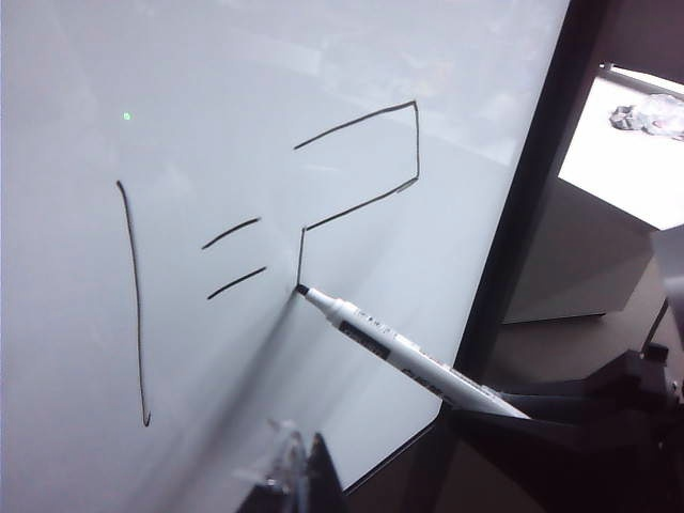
The distance separating the marker pen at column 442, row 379 from the fingertips is 14.8 cm.
